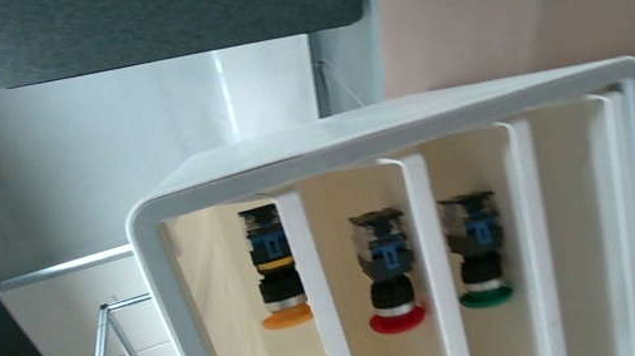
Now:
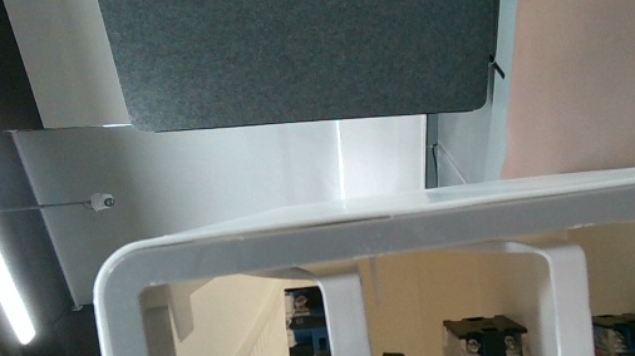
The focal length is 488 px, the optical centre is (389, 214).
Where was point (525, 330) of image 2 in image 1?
[402, 214]
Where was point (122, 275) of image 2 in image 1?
[142, 218]
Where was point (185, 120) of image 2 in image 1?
[40, 71]
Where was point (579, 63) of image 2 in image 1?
out of view
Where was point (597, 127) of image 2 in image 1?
[450, 50]
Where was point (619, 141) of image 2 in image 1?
[466, 61]
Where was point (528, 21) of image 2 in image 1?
out of view
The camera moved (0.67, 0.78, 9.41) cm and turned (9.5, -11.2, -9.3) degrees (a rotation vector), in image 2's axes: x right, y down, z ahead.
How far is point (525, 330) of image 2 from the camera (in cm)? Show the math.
In image 1: (402, 214)
Lens distortion: small
With the camera's turn undone = (402, 214) rotated by (-9.5, 11.2, 9.3) degrees = (493, 307)
Disparity in x = 493 − 525 = -32 px
Pixels from centre = 493 − 389 = 104 px
Depth = (focal length × move right − pixels from centre × move ahead) / disparity = (488 × 0.67 − 104 × 9.41) / (-32) = (326.96 − 978.64) / (-32) = -651.68 / (-32) = 20.4 cm
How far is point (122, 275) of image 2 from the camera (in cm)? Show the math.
In image 1: (142, 218)
Lens distortion: small
With the camera's turn undone = (142, 218) rotated by (-9.5, 11.2, 9.3) degrees = (247, 266)
Disparity in x = 247 − 122 = 125 px
Pixels from centre = 247 − 389 = -142 px
Depth = (focal length × move right − pixels from centre × move ahead) / disparity = (488 × 0.67 − (-142) × 9.41) / 125 = (326.96 − (-1336.22)) / 125 = 1663.18 / 125 = 13.3 cm
